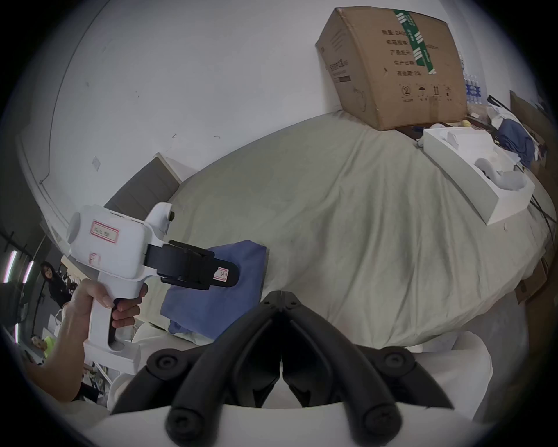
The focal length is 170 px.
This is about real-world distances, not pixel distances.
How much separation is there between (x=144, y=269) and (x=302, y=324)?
161mm

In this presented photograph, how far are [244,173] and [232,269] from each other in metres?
0.534

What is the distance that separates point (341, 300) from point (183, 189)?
4.082 ft

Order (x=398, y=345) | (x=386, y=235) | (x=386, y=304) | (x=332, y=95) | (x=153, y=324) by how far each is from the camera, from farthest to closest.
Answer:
(x=332, y=95) > (x=153, y=324) > (x=386, y=235) > (x=386, y=304) > (x=398, y=345)

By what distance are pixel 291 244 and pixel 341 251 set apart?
0.307 ft

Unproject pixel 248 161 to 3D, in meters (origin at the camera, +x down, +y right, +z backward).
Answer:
(-0.304, -0.148, -0.768)

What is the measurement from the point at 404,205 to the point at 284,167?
40.1 centimetres

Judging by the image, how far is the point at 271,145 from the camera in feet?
2.681

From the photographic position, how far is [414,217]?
0.216m

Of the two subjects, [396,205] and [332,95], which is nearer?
[396,205]

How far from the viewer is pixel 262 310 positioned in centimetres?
8.2

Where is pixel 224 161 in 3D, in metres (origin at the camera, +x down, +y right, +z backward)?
(-0.424, -0.371, -1.039)

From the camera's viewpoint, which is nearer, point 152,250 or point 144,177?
point 152,250

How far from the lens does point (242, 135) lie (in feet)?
3.630

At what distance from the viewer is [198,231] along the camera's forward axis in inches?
19.35

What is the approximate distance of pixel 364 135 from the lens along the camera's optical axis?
48.4 cm

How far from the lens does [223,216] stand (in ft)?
1.588

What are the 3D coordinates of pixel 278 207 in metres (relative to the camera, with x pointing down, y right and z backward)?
(-0.039, -0.001, -0.393)

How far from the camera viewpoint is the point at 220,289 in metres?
0.243

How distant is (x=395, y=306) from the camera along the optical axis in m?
0.153

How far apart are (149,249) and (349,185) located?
14.47 inches

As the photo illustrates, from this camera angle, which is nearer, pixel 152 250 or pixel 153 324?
pixel 152 250

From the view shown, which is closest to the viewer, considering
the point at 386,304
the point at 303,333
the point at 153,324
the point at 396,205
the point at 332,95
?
the point at 303,333
